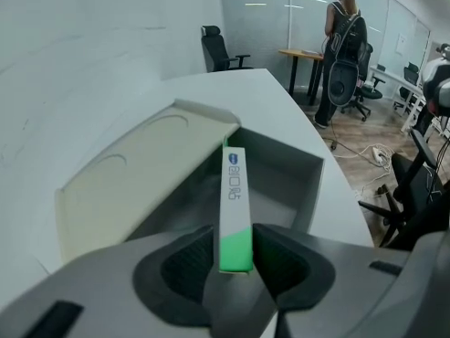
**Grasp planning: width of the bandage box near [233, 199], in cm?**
It's about 2.2 cm across.

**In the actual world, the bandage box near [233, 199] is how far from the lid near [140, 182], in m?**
Close to 0.084 m.

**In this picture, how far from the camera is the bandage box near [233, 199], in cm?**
10.5 cm.

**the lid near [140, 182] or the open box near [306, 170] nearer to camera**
The lid is nearer.

